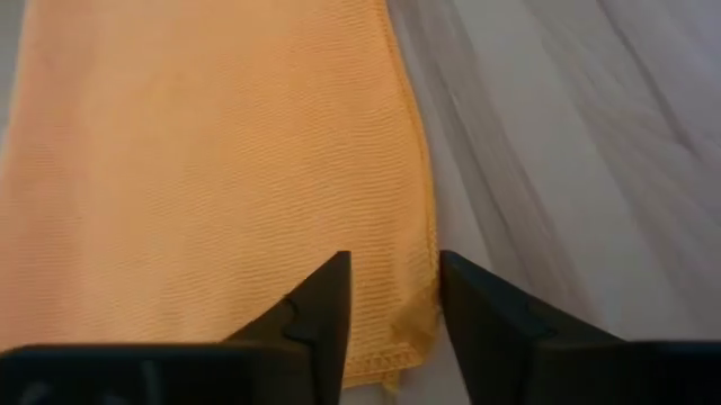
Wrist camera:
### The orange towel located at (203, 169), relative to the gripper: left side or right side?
left

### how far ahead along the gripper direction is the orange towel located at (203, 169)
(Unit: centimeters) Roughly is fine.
6

